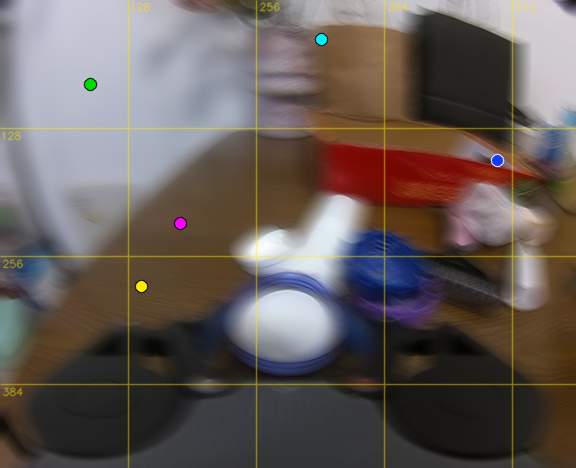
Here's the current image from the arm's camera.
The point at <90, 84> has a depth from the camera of 571 mm.
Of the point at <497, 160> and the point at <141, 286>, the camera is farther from the point at <497, 160>.
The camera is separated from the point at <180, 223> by 269 mm.
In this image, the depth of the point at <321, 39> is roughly 460 mm.
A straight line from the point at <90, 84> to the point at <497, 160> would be 1076 mm long.
